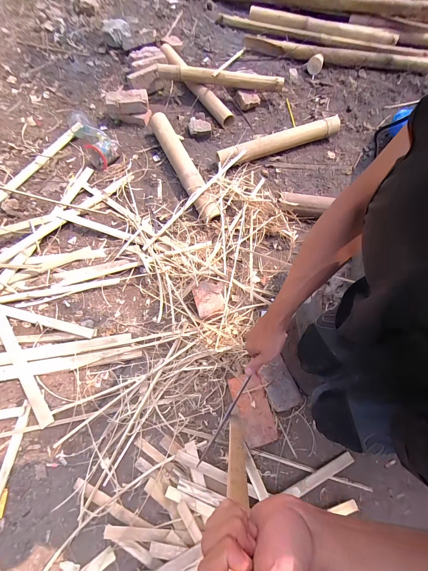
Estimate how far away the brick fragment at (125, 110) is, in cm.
102.6
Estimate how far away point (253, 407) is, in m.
0.667
